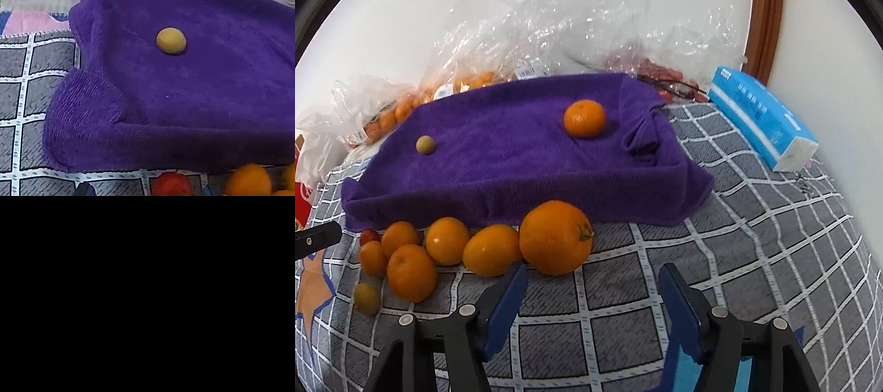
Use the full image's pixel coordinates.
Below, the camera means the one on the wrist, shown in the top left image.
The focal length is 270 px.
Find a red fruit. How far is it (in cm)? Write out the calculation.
Position in the image: (171, 189)
Opposite edges: (150, 189), (193, 189)
Size in the image = 193 − 150 = 43 px
Actual size ≈ 2.5 cm
Distance = focal length × actual size / size in the image = 270 × 2.5 / 43 = 15.7 cm
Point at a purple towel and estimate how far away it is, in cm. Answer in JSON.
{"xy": [223, 81], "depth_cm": 23.4}
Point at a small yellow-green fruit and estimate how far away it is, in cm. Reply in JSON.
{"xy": [171, 40], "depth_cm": 22.2}
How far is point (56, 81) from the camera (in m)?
0.185
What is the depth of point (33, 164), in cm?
15.0
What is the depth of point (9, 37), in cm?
20.6
